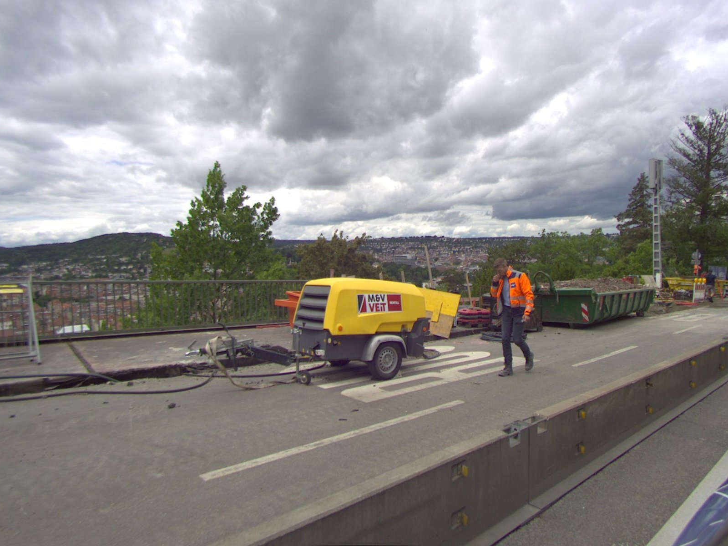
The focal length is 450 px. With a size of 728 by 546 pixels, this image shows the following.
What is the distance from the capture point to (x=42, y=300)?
26.1 feet

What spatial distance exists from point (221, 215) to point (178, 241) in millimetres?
2114

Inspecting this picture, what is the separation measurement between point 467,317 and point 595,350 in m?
3.56

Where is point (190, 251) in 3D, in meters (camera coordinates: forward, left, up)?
(16.62, 6.37, 0.77)

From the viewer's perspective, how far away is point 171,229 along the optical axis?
54.5 ft

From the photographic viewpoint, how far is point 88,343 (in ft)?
25.7

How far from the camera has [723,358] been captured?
627cm

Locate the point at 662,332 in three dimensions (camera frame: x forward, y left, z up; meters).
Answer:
(11.05, -7.31, -1.40)

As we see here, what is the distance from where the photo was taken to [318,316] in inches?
244

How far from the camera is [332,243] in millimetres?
22528

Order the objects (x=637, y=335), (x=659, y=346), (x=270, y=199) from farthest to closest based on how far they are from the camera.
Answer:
(x=270, y=199) → (x=637, y=335) → (x=659, y=346)

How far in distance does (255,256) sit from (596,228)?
66171 mm

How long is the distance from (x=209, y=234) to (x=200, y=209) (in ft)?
6.33

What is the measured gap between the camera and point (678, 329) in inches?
456

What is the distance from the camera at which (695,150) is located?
4409 centimetres

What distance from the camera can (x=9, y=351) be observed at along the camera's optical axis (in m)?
7.14

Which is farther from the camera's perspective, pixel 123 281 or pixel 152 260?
pixel 152 260

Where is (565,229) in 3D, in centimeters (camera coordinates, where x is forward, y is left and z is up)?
(6513, -2906, 606)

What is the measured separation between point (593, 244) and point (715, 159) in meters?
24.2

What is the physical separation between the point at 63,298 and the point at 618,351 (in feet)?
33.3

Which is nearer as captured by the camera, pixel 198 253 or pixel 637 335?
pixel 637 335

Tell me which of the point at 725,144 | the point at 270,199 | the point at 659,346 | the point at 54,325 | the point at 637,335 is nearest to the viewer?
the point at 54,325

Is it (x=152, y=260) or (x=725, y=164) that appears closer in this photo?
(x=152, y=260)
